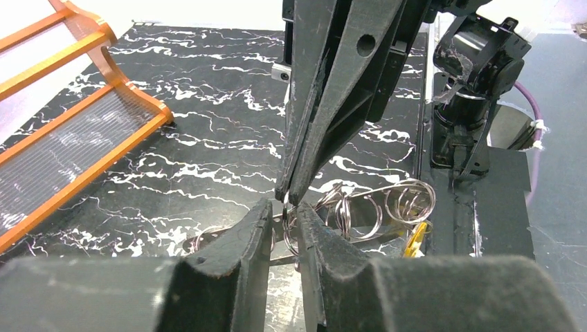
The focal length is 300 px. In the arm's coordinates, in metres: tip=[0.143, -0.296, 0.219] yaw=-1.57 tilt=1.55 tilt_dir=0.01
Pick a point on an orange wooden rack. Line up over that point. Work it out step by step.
Orange wooden rack: at (88, 28)
Spot straight below the gripper: (283, 204)
Offset right in the image ≈ -0.290 m
Offset up in the image ≈ 0.339 m
Image right, in the arm's axes = (cos(yaw), sin(yaw)) = (cos(-1.57), sin(-1.57)) = (0.001, -1.000)
Image up, in the arm's axes = (-sin(yaw), cos(yaw)) = (1.000, 0.001)
Move = offset right × image right + offset up × image up = -0.290 × (0.001, -1.000) + 0.339 × (1.000, 0.001) = (0.339, 0.290) m
New position = tip + move = (0.143, -0.296) + (0.339, 0.290) = (0.482, -0.006) m
Length of the move = √(0.339² + 0.290²) = 0.446 m
Lined up already (within 0.02 m)? 0.446 ≥ 0.02, so no
